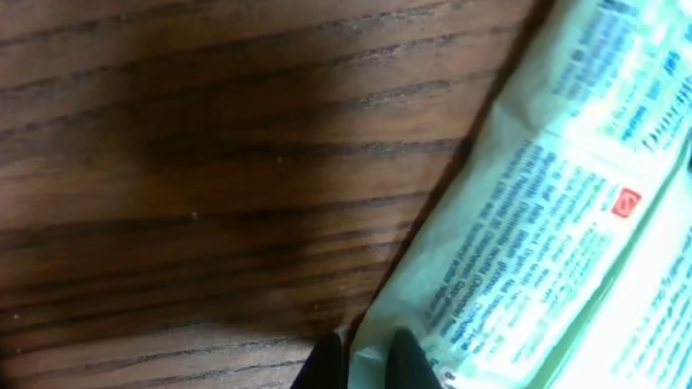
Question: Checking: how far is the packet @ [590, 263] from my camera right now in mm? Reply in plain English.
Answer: The distance between the lens and the packet @ [590, 263] is 90 millimetres.

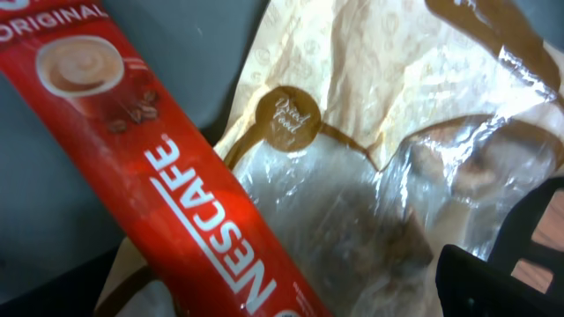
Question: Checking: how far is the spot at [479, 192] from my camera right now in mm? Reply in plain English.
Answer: The distance between the lens and the spot at [479, 192] is 125 millimetres.

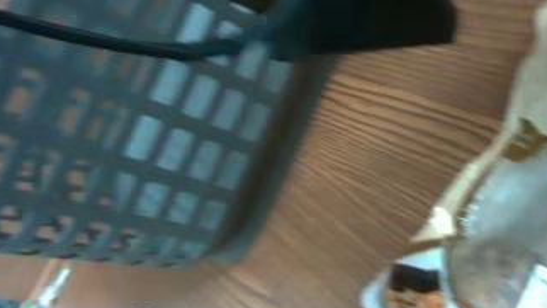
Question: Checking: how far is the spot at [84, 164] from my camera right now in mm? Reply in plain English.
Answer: The distance between the lens and the spot at [84, 164] is 323 millimetres.

